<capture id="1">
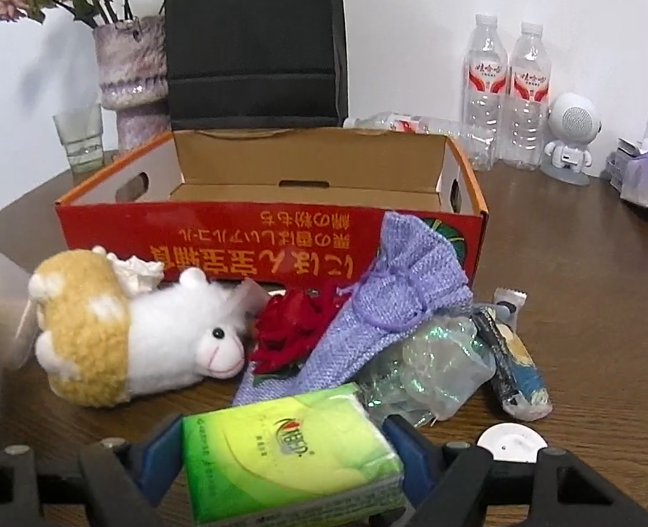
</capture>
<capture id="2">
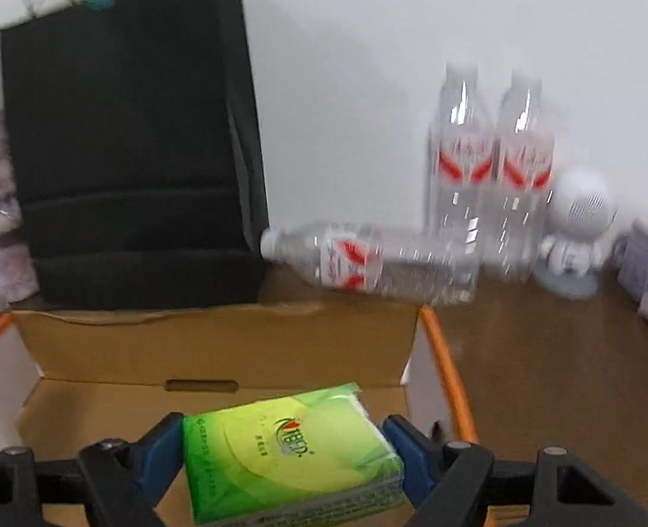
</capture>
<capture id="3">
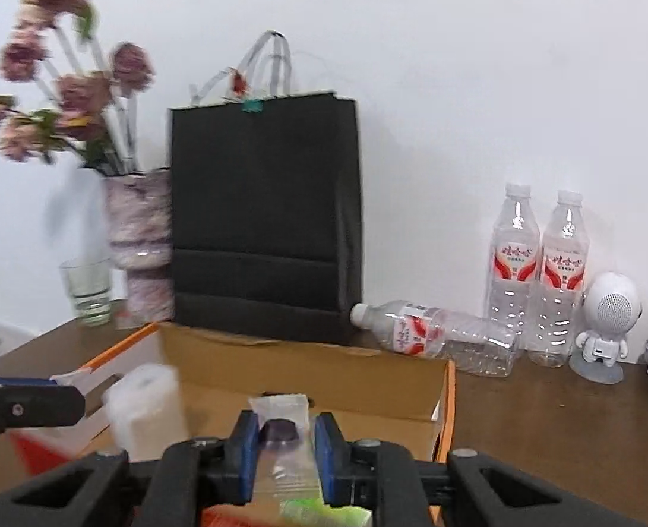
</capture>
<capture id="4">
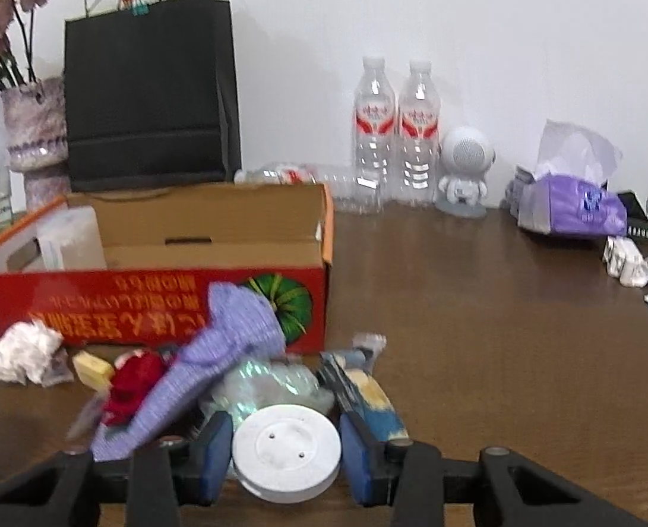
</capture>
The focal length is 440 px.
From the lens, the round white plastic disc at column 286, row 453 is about 0.12 m away.
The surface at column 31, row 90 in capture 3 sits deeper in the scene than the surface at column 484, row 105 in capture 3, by 0.25 m.
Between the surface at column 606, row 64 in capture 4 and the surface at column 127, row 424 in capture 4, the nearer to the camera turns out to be the surface at column 127, row 424 in capture 4.
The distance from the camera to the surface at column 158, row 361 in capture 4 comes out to 0.23 m.
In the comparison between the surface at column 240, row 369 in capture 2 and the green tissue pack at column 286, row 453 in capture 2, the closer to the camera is the green tissue pack at column 286, row 453 in capture 2.
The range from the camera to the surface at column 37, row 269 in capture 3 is 0.92 m.
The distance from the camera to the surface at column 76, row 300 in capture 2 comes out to 0.43 m.
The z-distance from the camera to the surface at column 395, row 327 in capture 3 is 0.55 m.
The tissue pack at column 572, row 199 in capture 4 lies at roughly 0.51 m from the camera.
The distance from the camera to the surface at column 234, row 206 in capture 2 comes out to 0.39 m.
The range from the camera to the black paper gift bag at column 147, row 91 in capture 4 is 0.56 m.
